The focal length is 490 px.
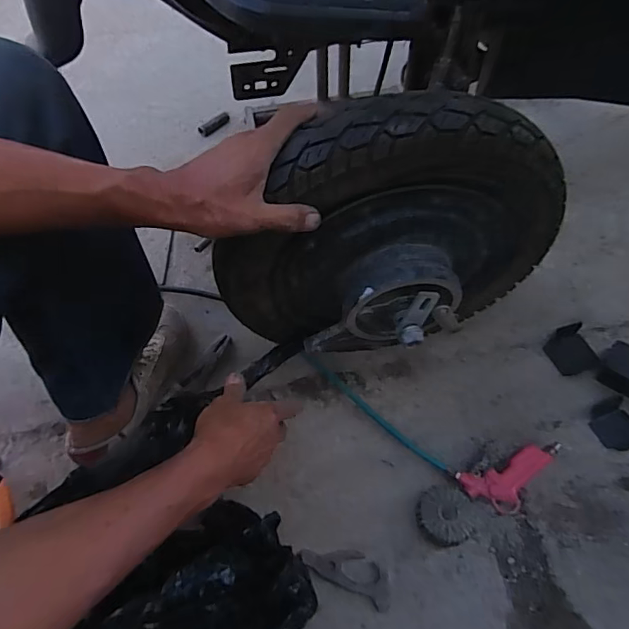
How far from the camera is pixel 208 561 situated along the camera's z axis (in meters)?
0.545

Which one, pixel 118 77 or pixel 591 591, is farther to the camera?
pixel 118 77

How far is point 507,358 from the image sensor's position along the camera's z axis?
78.3 cm

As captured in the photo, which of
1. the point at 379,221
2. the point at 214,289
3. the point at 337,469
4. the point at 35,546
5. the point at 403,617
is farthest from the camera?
the point at 214,289

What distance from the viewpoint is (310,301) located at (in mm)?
571

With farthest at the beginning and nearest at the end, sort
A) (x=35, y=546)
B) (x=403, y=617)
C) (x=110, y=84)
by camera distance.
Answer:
1. (x=110, y=84)
2. (x=403, y=617)
3. (x=35, y=546)

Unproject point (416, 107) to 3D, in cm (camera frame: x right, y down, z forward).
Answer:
(8.2, -16.7, 39.4)

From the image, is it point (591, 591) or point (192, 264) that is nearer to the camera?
point (591, 591)

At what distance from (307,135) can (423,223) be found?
0.145 metres

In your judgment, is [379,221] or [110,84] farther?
[110,84]

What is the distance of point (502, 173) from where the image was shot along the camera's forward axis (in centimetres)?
43.7

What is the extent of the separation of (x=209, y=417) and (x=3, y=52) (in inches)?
14.24

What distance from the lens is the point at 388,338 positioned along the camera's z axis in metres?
0.580

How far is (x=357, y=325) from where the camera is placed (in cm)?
54.0

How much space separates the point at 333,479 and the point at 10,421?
1.670 feet

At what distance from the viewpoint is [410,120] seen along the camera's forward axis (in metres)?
0.392

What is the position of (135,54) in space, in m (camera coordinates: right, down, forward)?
(-0.486, -0.704, 1.326)

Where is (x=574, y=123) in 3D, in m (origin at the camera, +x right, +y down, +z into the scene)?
(0.588, -0.431, 1.107)

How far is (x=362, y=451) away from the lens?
714 millimetres

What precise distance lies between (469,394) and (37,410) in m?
0.674

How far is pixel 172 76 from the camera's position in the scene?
1.270 m

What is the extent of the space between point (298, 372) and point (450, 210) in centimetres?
39.4

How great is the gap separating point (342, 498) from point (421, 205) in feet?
1.389
